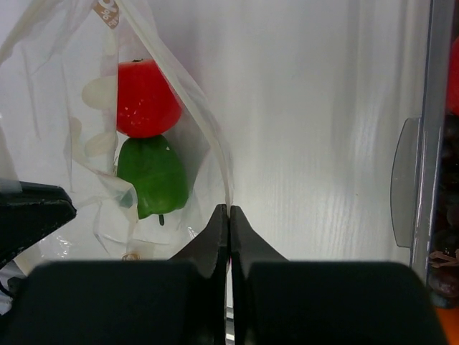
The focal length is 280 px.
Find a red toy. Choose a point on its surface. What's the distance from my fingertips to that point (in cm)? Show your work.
Where the fingertips would meet: at (229, 212), depth ≈ 14.9 cm
Red toy: at (147, 98), depth ≈ 26.3 cm
Ahead = object depth − fingertip depth = 26.3 − 14.9 = 11.4 cm
Right of the fingertips ≈ -7.8 cm
Down from the fingertips ≈ -9.2 cm
Straight-line distance = √(ahead² + right² + down²) = √(11.4² + (-7.8)² + (-9.2)²) = 16.6 cm
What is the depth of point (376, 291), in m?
0.032
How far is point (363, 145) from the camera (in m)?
0.273
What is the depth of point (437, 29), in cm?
16.6
